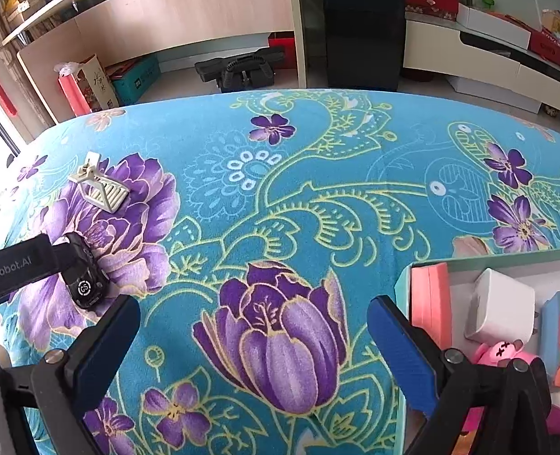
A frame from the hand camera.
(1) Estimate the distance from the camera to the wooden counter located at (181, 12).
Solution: Somewhere near 96.7 centimetres.
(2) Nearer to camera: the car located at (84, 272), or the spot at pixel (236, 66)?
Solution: Closer: the car located at (84, 272)
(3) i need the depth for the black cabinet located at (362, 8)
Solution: Maybe 78.5 centimetres.
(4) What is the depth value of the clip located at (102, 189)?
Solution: Around 20.4 centimetres.
